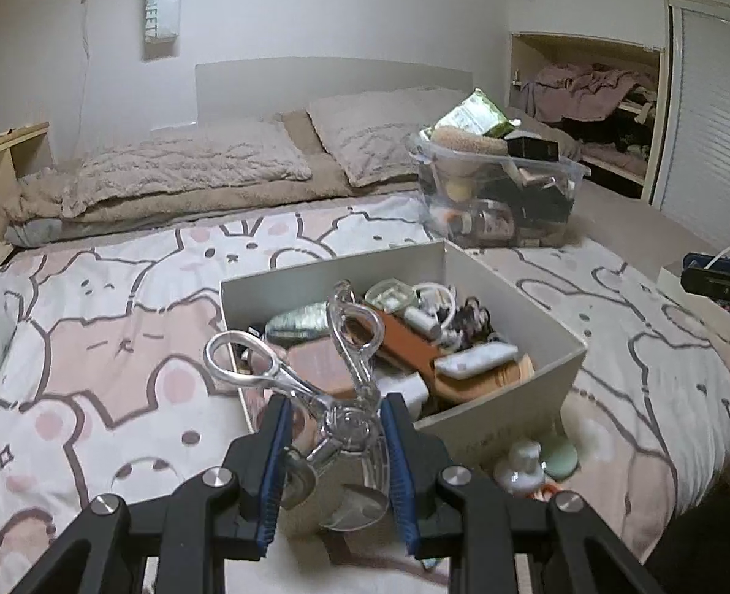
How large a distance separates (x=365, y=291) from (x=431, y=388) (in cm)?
19.5

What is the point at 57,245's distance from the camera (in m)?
0.674

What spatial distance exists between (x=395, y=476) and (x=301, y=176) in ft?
3.146

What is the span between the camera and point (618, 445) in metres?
0.330

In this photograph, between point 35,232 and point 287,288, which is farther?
point 35,232

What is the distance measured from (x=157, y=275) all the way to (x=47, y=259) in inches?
12.94

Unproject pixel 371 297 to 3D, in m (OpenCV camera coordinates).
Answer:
(0.008, 0.001, 0.469)

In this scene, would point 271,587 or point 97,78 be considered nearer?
point 271,587

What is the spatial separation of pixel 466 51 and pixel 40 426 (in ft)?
6.074

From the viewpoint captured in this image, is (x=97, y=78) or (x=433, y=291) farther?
(x=97, y=78)

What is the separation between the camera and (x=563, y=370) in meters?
0.306

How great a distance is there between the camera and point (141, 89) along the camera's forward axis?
971 mm

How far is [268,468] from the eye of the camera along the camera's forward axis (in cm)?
7.9

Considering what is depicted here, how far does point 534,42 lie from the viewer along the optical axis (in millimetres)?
1386

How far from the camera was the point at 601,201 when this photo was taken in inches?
42.81

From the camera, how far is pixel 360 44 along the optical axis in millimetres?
1207

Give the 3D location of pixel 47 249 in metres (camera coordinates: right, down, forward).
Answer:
(-0.750, -0.123, 0.656)

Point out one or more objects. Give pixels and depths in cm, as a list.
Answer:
- eyelash curler (352, 422): 11.7 cm
